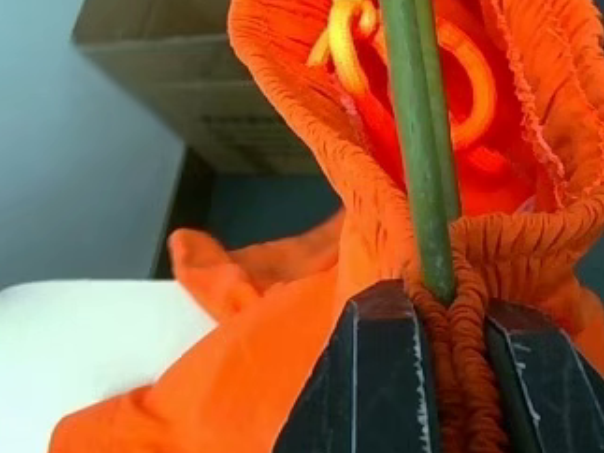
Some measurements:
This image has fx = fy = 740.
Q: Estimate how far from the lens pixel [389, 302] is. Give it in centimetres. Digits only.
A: 8
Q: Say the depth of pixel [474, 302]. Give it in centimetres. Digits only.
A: 9
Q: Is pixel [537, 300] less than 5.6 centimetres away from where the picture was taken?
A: nope
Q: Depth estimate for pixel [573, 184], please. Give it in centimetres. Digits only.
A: 11
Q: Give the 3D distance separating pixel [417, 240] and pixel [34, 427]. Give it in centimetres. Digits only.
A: 32
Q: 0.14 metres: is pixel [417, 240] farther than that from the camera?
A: nope
